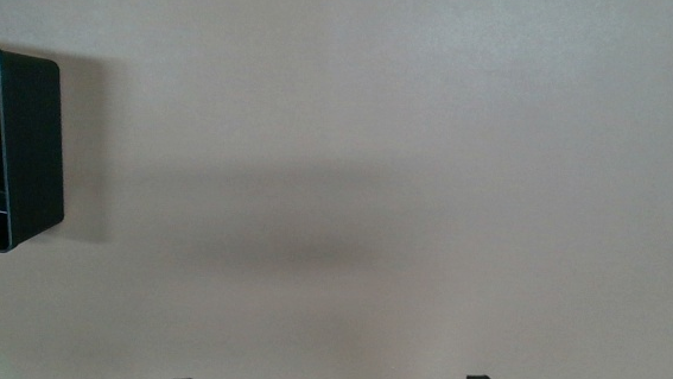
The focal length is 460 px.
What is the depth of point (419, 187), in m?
0.585
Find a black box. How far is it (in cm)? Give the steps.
Pixel: (21, 203)
Edges: (21, 55), (21, 241)
Size in pixels = 241 − 55 = 186 px
Real size ≈ 22.3 cm
Depth = focal length × real size / size in pixels = 460 × 22.3 / 186 = 55.2 cm
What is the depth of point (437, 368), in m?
0.649
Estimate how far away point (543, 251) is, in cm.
58.9
